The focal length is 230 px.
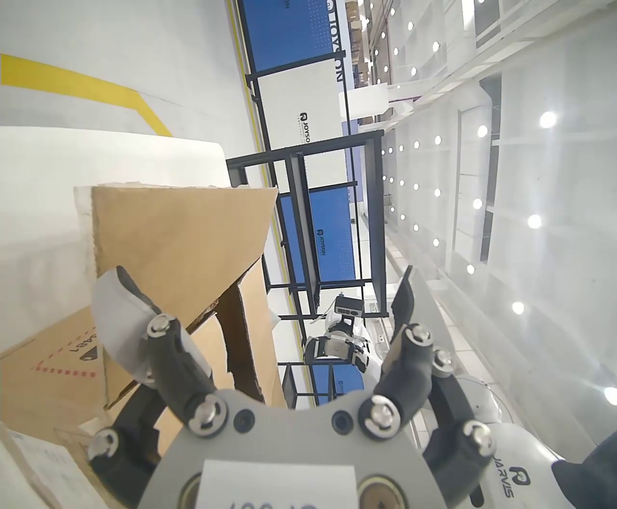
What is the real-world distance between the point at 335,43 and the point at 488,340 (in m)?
6.375

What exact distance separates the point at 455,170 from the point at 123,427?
768.7 cm

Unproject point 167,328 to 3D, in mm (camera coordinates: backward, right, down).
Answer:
(-80, -45, 25)

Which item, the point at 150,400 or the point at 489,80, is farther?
the point at 489,80

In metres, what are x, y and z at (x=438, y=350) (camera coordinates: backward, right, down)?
(-0.082, 0.053, 0.033)

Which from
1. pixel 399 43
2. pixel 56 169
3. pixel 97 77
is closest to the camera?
pixel 56 169

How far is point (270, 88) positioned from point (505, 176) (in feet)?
17.336

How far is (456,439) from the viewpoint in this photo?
0.213 ft

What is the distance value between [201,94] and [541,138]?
226.58 inches

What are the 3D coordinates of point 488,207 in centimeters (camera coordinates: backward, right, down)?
(-523.5, 455.6, -120.7)

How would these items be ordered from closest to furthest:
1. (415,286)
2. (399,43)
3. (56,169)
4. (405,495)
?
(405,495), (415,286), (56,169), (399,43)

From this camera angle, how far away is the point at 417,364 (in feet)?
0.238

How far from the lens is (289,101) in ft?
8.422

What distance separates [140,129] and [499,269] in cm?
674.0

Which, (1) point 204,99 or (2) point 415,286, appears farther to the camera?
(1) point 204,99

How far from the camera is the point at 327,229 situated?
3.101 m

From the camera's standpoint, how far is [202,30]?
1.718m

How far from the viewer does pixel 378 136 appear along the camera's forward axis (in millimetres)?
792

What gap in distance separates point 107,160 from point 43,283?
17.8 centimetres

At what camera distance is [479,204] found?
17.866 feet

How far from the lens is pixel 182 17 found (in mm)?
1466

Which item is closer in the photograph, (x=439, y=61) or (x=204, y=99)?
(x=204, y=99)

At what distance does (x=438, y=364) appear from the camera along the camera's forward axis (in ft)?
0.264
